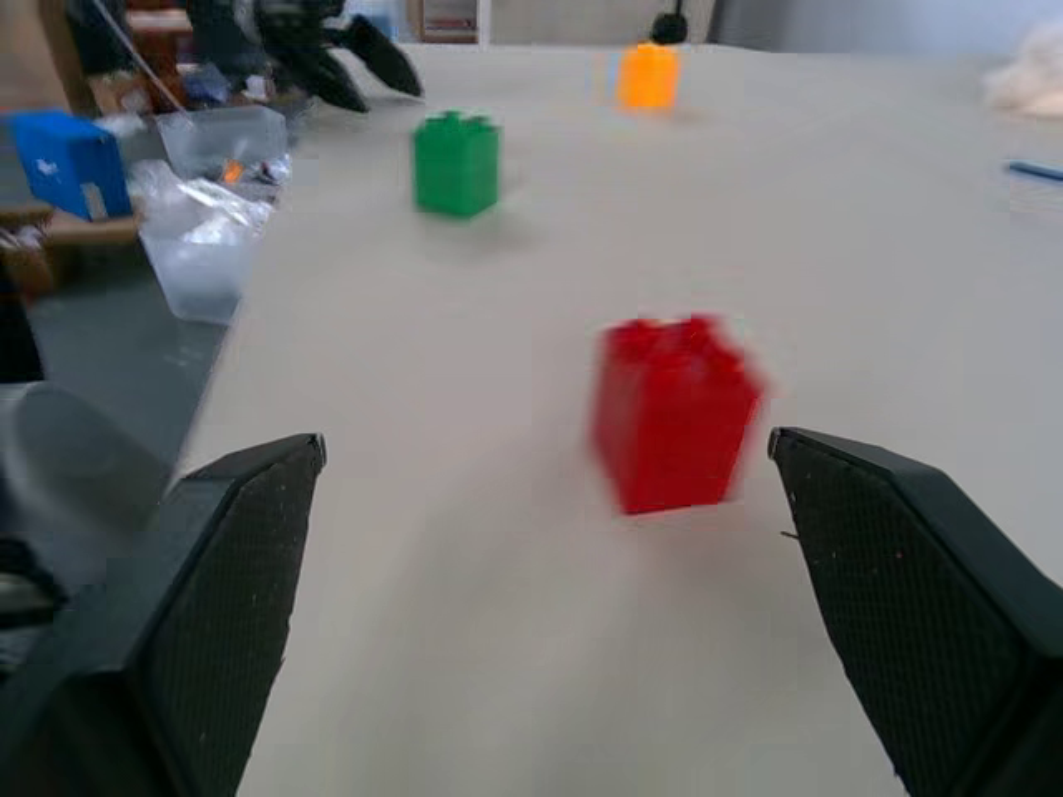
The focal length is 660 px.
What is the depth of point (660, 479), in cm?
15.9
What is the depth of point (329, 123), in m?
0.44
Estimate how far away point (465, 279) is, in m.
0.27
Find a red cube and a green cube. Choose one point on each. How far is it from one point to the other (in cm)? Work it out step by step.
Red cube: pixel (673, 414), depth: about 14.6 cm
Green cube: pixel (454, 165), depth: about 29.9 cm
Difference across the image: about 12.8 cm
Depth difference = 29.9 - 14.6 = 15.3 cm
Straight-line distance = sqrt(difference across the image^2 + depth difference^2) = sqrt(12.8^2 + 15.3^2) = 19.9 cm
